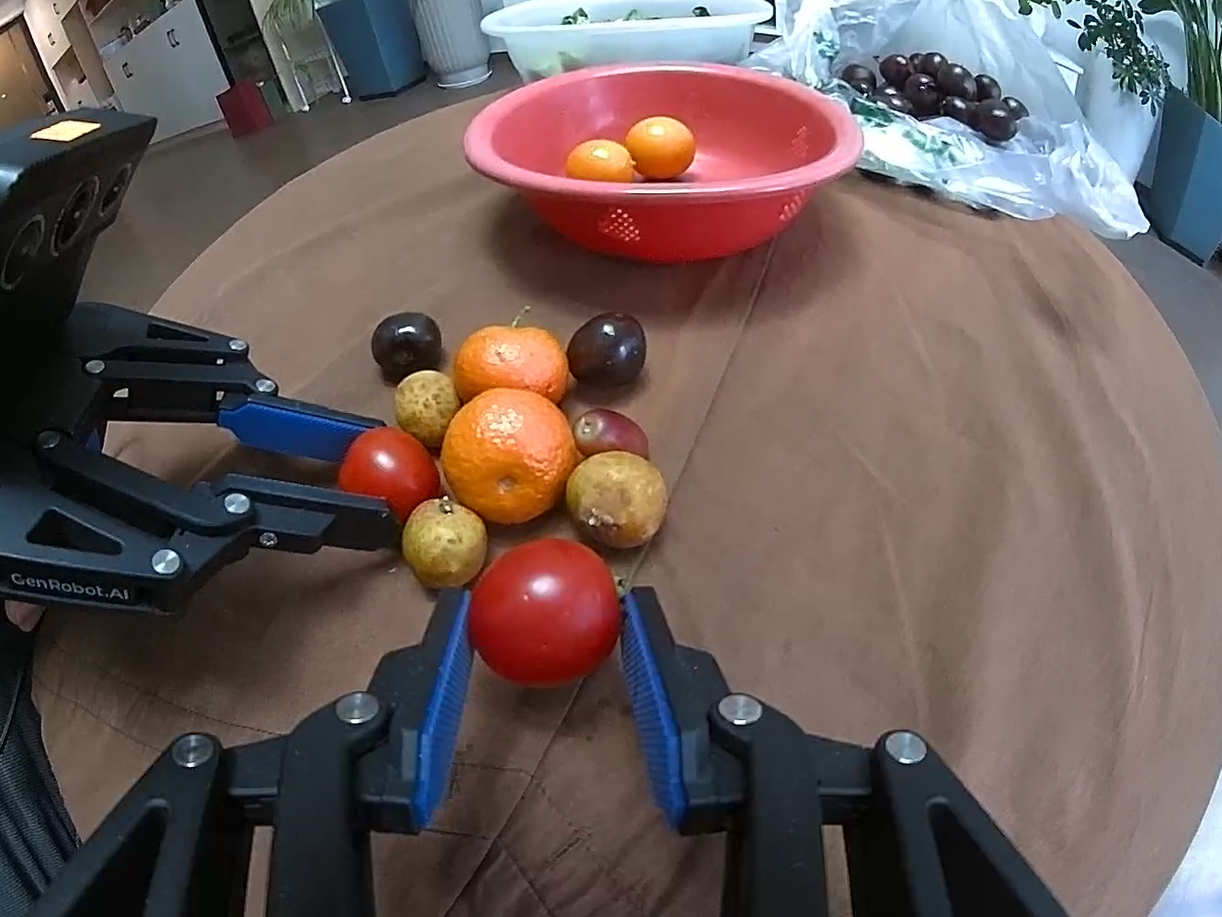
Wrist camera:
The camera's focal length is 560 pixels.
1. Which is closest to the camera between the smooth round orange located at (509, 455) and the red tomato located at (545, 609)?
The red tomato is closest.
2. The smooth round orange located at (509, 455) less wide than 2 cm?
no
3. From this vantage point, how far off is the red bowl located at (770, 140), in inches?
Roughly 10.4 in.
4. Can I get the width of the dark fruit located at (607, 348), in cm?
2.7 cm wide.
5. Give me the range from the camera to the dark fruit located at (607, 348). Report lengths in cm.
It's 18.7 cm away.
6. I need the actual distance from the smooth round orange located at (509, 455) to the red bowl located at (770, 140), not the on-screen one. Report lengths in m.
0.254 m or so.
